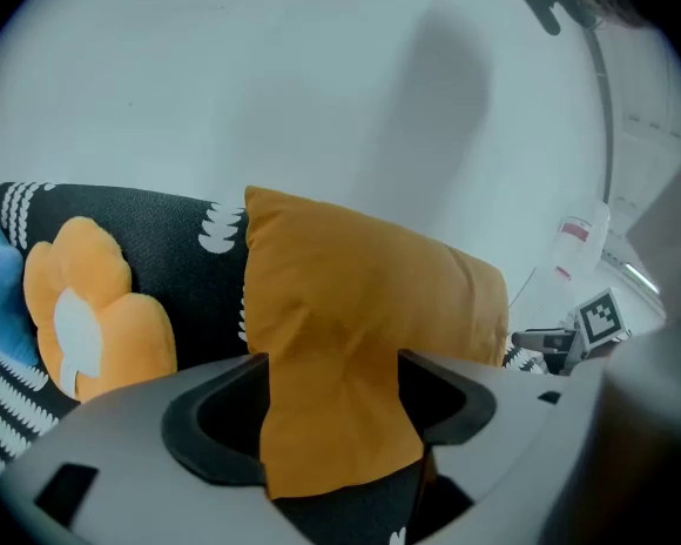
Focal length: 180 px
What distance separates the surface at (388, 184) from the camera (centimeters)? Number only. 26.7
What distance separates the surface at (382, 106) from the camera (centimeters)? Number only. 20.1
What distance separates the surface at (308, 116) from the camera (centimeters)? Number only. 18.8
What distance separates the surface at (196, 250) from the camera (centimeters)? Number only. 18.2
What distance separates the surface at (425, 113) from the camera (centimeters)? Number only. 21.7
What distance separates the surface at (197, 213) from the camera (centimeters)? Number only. 18.2
